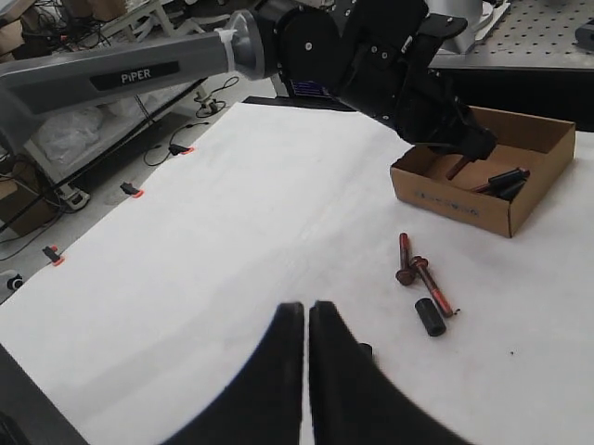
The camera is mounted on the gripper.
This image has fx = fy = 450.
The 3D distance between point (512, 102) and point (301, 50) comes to 0.402 m.
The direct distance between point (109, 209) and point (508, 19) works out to 2.099 m.
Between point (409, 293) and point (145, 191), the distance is 0.525 m.
